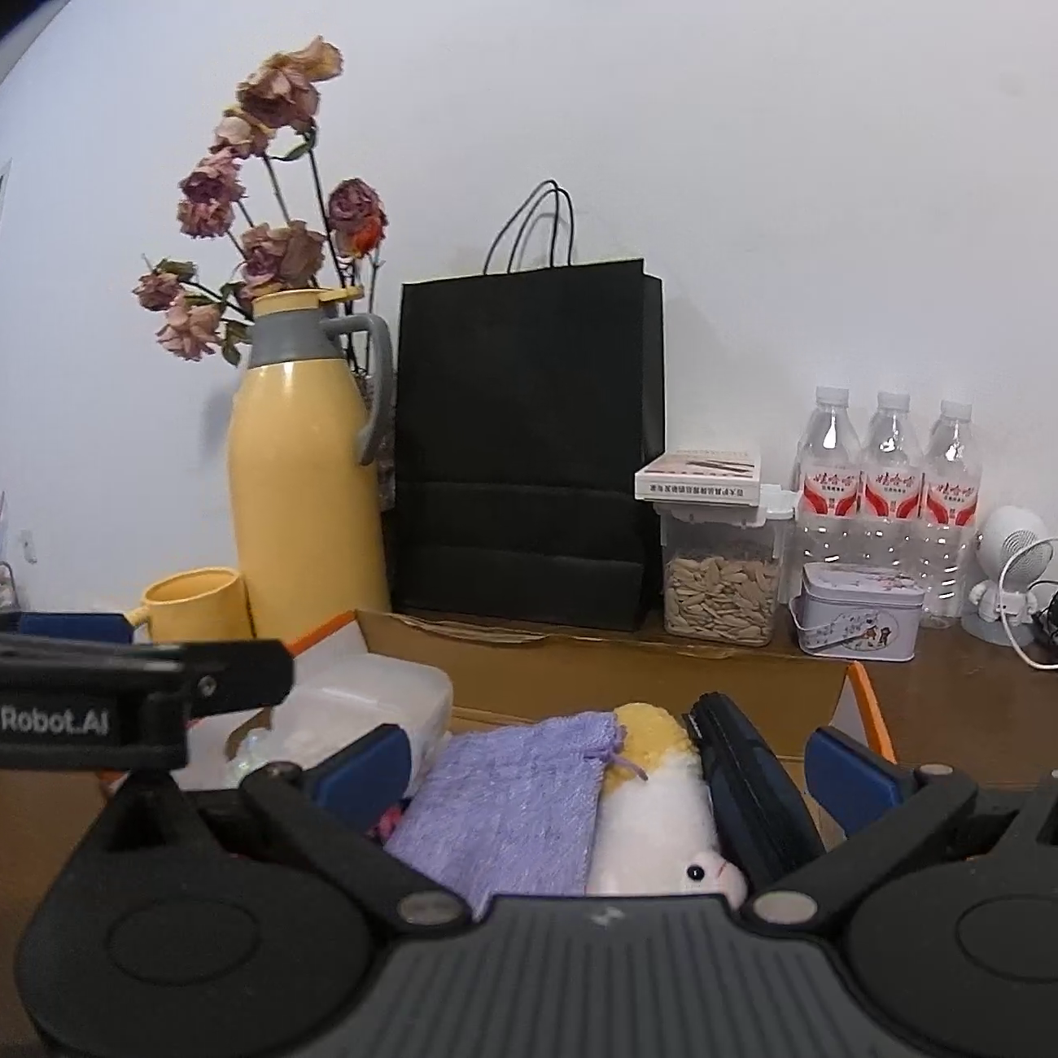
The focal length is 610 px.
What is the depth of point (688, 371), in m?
0.58
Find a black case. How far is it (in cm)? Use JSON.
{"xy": [747, 781], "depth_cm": 21.5}
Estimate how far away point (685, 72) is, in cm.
46.2
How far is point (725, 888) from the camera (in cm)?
19.6
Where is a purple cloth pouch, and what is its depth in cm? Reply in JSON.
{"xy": [510, 797], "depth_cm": 24.4}
